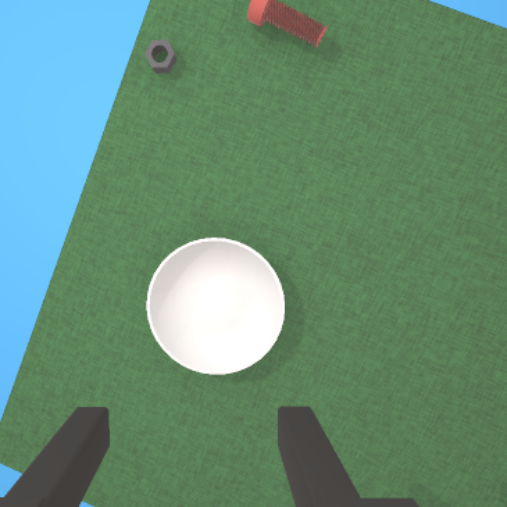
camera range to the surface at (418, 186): 37.0cm
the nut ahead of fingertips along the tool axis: 24.5cm
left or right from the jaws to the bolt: right
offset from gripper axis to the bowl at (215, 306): 0.9cm right, 0.2cm up
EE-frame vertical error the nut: 26.0cm up
